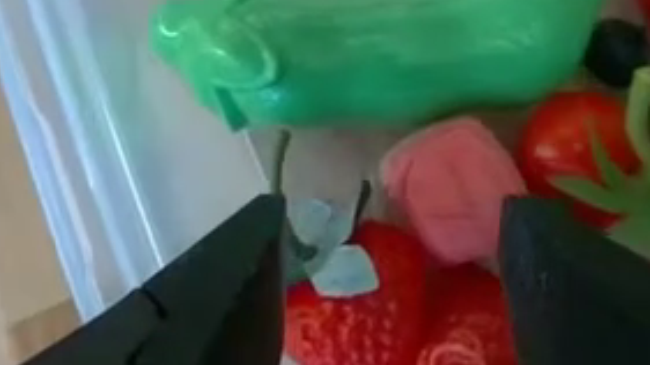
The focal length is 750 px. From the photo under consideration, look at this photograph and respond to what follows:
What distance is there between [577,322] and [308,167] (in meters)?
0.094

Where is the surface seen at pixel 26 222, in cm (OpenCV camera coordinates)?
(-6.7, 0.9, 17.0)

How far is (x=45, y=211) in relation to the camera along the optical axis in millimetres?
170

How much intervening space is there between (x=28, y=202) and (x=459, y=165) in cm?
9.6

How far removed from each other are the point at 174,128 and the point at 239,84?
29 millimetres

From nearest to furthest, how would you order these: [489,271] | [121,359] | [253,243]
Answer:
[121,359] → [253,243] → [489,271]

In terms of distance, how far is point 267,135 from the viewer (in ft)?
0.559

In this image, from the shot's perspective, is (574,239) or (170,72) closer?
(574,239)

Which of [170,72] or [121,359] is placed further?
[170,72]

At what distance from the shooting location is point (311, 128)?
0.544ft

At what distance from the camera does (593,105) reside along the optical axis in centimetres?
14.8

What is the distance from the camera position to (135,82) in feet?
0.570

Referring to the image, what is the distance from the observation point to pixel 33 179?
0.562ft

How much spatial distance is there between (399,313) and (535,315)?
0.056m

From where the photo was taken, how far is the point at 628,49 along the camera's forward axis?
158 millimetres

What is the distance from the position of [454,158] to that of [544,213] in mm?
52

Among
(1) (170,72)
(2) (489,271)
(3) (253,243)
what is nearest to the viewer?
(3) (253,243)

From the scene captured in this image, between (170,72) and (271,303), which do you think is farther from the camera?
(170,72)

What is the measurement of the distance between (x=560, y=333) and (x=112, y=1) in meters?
0.134

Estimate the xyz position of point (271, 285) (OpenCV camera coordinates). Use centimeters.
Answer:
(-0.6, 1.2, 8.9)

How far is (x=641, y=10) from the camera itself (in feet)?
0.537

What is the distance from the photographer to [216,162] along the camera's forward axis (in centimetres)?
17.1

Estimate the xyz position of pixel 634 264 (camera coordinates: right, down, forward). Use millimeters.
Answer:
(34, 9, 82)
